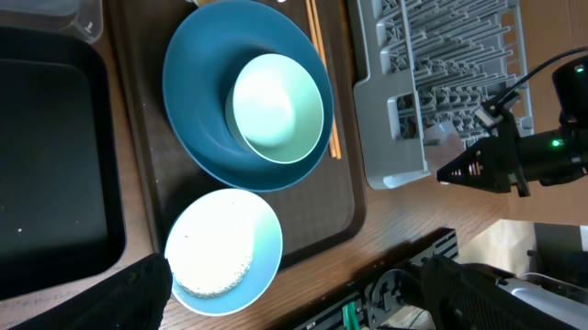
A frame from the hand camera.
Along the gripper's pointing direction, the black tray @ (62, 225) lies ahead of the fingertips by 13 centimetres.
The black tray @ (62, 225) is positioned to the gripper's left.
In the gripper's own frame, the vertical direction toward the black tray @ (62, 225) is down.
